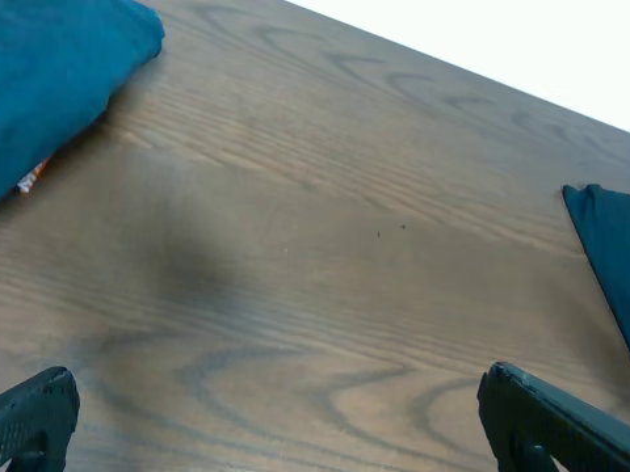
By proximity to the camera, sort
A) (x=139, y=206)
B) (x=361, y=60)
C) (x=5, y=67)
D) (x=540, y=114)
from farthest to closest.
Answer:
(x=540, y=114) > (x=361, y=60) > (x=139, y=206) > (x=5, y=67)

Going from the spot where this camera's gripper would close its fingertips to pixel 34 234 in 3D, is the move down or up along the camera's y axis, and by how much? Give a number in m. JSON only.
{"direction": "up", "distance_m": 0.036}

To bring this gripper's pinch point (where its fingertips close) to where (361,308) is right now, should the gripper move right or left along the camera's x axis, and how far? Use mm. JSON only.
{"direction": "right", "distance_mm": 54}

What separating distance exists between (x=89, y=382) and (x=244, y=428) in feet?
0.399

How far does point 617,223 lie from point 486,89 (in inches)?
11.34

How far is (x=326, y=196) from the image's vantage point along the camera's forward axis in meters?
0.478

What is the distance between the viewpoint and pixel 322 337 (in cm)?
39.3

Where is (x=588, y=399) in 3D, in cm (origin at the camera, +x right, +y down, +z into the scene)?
(29.8, 17.9, 48.6)

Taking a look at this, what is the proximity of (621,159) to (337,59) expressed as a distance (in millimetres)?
557

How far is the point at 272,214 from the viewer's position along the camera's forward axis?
437mm

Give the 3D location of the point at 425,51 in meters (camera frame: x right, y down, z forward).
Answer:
(0.181, -0.304, 0.717)

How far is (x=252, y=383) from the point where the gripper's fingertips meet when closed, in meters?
0.271

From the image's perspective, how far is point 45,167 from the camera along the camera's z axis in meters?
0.363

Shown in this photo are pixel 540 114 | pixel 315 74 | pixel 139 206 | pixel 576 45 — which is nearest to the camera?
pixel 139 206

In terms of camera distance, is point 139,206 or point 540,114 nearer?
point 139,206

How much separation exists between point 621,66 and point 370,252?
61.2cm

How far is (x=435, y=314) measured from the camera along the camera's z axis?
0.460 metres

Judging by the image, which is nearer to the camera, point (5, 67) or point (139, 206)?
point (5, 67)

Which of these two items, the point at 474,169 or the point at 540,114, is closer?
the point at 474,169

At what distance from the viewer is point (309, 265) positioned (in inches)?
16.76

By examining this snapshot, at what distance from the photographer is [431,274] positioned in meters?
0.485

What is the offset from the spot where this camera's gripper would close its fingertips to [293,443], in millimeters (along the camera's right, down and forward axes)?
(-9, 132, 243)

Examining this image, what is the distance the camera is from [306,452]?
33.9cm

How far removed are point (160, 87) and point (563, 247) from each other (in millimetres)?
560

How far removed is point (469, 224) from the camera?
550 mm

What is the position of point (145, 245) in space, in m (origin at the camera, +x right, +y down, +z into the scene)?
(-0.150, 0.009, 0.366)

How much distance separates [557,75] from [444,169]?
0.352m
